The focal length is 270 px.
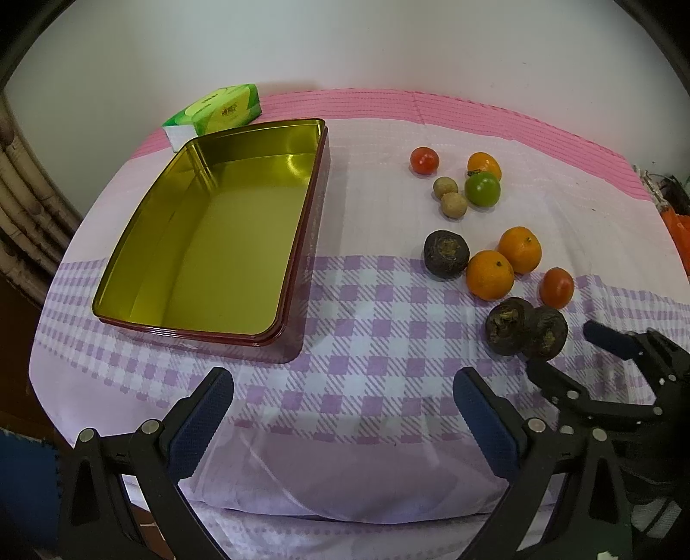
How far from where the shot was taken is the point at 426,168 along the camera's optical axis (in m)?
0.241

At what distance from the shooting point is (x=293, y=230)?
8.81 inches

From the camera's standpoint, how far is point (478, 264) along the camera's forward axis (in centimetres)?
17.2

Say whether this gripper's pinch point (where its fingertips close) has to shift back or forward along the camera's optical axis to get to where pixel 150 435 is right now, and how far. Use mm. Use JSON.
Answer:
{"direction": "back", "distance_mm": 73}

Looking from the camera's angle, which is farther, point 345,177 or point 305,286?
point 345,177

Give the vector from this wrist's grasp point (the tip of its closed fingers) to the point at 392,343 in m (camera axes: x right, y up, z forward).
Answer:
(0.033, 0.001, 0.043)

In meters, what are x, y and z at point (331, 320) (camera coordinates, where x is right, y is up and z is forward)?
(-0.008, -0.019, 0.185)

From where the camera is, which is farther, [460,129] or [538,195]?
[460,129]

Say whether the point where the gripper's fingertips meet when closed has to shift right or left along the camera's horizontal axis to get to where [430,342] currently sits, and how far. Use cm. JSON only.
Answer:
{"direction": "right", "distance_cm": 6.0}

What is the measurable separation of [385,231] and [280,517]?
0.755 ft

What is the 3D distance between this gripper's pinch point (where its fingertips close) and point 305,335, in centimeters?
5.7

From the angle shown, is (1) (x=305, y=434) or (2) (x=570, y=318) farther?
(2) (x=570, y=318)

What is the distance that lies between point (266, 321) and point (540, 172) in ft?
1.266

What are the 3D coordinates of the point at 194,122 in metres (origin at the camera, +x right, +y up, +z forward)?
(-0.198, 0.227, 0.260)

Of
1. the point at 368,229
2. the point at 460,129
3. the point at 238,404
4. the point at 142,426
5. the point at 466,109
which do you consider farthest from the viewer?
the point at 466,109

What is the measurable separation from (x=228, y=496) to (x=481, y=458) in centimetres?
16.8

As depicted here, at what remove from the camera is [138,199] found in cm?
28.1

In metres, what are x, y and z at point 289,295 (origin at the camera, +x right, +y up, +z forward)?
(-0.029, -0.002, 0.141)

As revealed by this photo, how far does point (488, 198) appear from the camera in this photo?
0.215 m

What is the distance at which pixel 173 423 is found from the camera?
0.065 m

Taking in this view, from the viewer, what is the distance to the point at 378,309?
185mm

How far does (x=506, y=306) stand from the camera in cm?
15.3

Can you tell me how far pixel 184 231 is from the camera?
235 mm

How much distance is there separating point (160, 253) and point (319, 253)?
0.552 ft

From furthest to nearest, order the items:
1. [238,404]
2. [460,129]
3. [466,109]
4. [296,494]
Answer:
1. [466,109]
2. [460,129]
3. [238,404]
4. [296,494]

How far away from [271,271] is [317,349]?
0.245 feet

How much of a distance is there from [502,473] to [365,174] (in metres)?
0.271
